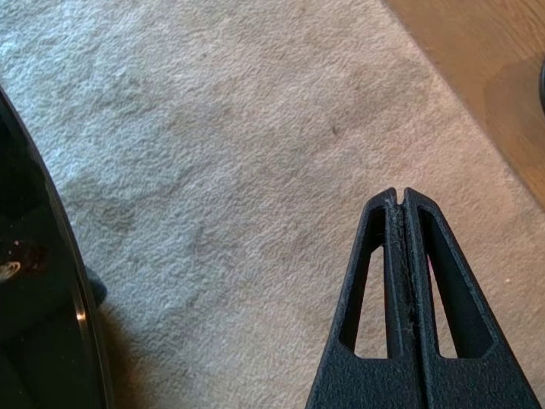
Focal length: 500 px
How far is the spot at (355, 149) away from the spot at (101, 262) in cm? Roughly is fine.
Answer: 40
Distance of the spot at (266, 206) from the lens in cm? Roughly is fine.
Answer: 73
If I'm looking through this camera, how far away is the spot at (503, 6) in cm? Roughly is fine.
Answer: 76
